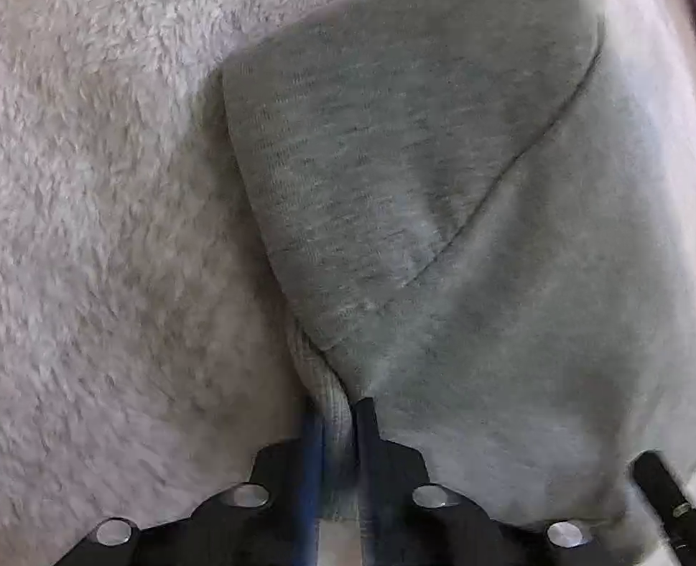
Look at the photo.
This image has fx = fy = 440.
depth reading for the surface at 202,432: 12.3 cm.
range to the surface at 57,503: 10.0 cm.
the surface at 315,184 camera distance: 12.6 cm.
